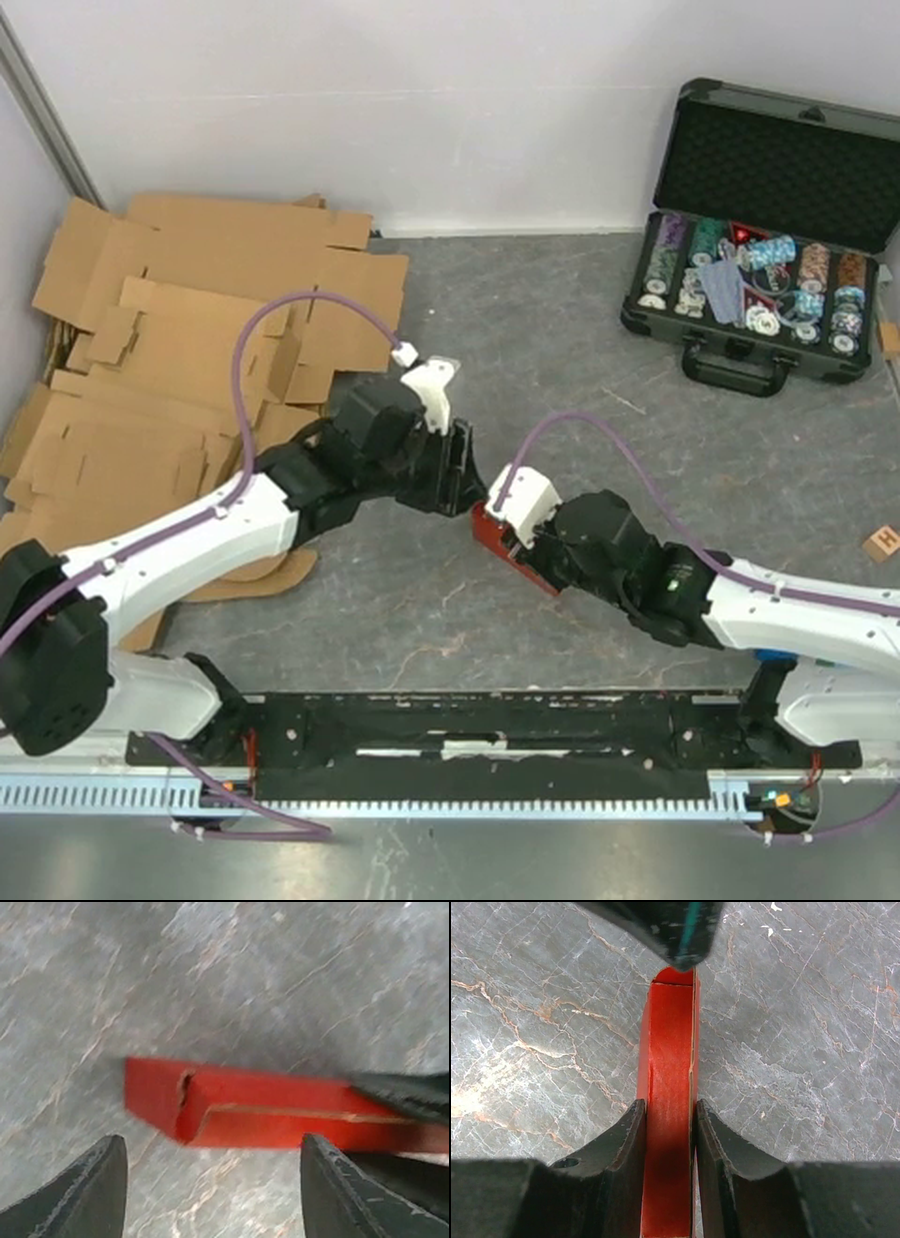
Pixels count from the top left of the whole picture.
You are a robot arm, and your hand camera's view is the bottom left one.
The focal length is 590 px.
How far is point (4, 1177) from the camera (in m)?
0.246
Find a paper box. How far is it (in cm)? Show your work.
Pixel: (245, 1116)
Opposite edges: (294, 1148), (303, 1077)
Apparent span = √((303 − 294)² + (1148 − 1077)²) = 72 px
Actual span ≈ 2.5 cm
Depth = focal length × actual span ÷ apparent span = 590 × 2.5 ÷ 72 = 20.5 cm
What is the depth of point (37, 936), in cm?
24.6
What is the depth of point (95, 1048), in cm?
25.7
